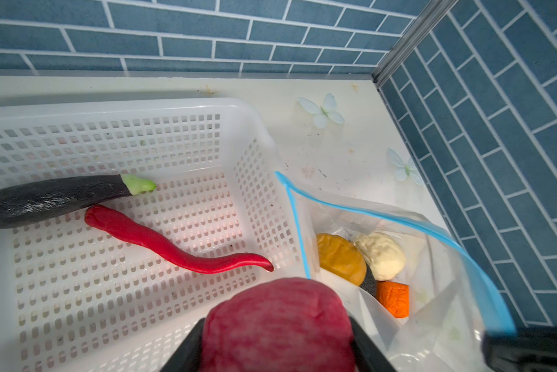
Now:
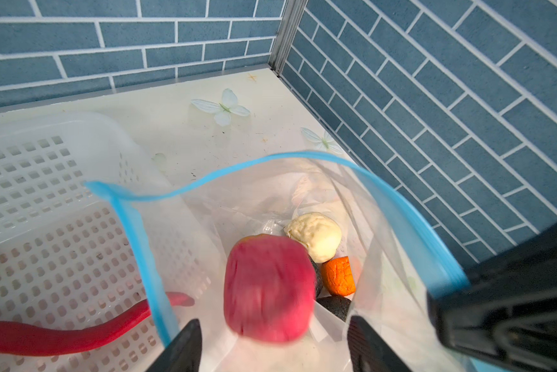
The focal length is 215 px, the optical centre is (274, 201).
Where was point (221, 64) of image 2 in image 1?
[329, 68]
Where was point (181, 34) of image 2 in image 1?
[308, 38]
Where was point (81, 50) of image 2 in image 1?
[231, 39]
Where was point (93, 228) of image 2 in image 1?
[212, 185]
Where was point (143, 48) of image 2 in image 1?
[274, 45]
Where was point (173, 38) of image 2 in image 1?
[301, 40]
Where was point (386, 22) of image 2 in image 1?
[521, 69]
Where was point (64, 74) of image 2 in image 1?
[213, 55]
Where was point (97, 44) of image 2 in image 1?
[244, 36]
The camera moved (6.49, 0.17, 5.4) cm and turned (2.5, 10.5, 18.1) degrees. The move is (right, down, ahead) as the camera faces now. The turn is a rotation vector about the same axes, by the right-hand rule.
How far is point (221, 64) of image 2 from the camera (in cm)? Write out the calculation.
Match in image 1: (329, 68)
Lens distortion: small, but non-square pixels can throw off triangulation
Depth by eye ≈ 52.4 cm
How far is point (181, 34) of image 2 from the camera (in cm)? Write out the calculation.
Match in image 1: (308, 38)
Lens distortion: small, but non-square pixels can throw off triangulation
Depth by eye ≈ 41.2 cm
